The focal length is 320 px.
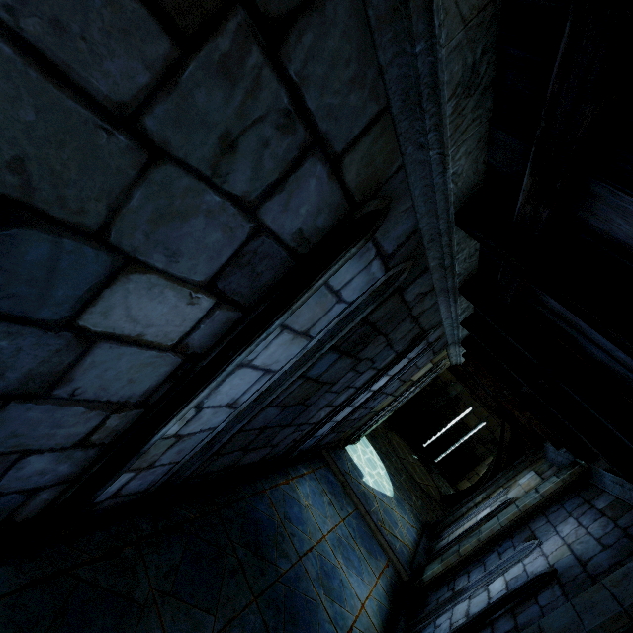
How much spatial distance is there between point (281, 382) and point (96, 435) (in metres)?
1.58

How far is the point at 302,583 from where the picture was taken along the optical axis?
4.30m

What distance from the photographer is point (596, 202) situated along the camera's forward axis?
162cm

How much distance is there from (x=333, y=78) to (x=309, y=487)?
644cm

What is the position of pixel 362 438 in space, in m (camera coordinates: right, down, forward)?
(1.56, 4.15, 10.77)

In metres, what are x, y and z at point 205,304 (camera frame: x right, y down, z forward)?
(-0.62, -0.07, 1.76)

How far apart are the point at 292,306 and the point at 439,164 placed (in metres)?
1.29

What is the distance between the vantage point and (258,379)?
284 centimetres

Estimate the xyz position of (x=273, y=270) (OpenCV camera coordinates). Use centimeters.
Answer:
(-26, -27, 188)

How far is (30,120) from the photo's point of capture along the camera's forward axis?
0.86 meters

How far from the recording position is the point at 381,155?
1715mm

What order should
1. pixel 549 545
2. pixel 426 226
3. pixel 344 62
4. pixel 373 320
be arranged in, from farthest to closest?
pixel 549 545 > pixel 373 320 > pixel 426 226 > pixel 344 62

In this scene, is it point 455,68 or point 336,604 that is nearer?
point 455,68

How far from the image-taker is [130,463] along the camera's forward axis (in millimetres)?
2543

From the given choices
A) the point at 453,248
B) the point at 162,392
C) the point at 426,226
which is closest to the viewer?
the point at 162,392

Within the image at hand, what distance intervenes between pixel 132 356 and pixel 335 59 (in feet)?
5.57

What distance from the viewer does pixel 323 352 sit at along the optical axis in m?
3.20

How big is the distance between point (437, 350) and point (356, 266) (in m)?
5.12

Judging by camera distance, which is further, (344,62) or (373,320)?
(373,320)

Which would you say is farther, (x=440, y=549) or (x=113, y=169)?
(x=440, y=549)

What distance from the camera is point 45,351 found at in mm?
1401

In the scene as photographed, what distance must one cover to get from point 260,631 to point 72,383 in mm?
3570

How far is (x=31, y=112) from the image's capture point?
85 centimetres
